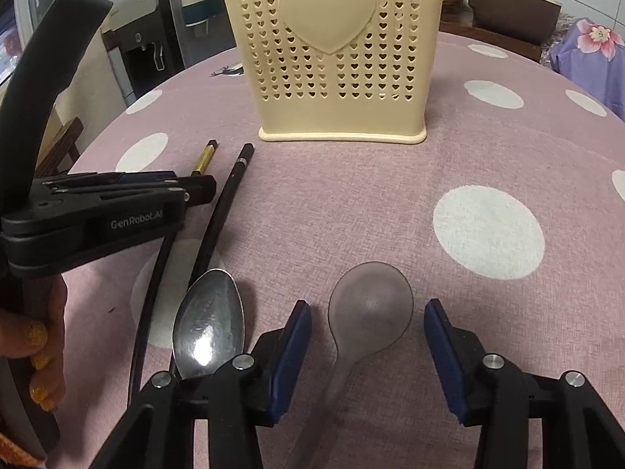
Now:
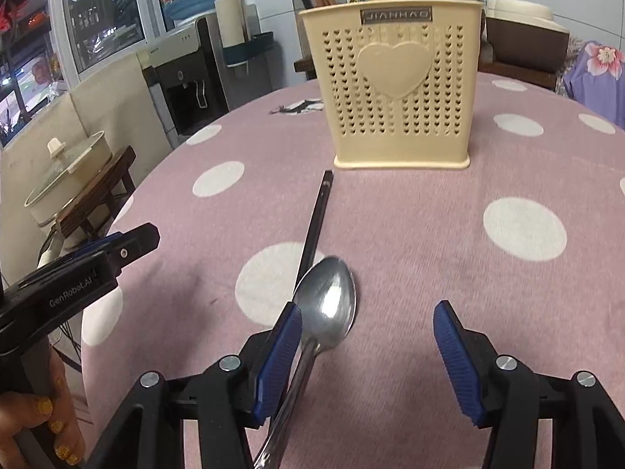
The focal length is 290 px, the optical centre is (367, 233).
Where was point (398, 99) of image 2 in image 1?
[331, 53]
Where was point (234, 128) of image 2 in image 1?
[173, 93]
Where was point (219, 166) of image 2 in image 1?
[146, 138]
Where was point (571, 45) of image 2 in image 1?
[561, 20]
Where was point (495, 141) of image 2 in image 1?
[463, 110]
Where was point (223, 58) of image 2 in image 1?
[182, 17]
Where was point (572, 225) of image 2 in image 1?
[553, 229]
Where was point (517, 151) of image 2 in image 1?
[489, 124]
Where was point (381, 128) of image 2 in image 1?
[311, 90]
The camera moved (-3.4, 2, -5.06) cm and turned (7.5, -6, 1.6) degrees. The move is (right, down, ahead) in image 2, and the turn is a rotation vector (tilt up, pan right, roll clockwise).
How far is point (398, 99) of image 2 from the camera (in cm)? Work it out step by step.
Match in image 1: (331, 53)
Lens distortion: too large to triangulate
Depth by eye ≈ 21.8 cm
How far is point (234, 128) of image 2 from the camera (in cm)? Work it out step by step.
Match in image 1: (173, 93)
Lens distortion: too large to triangulate
Depth by eye ≈ 41.1 cm
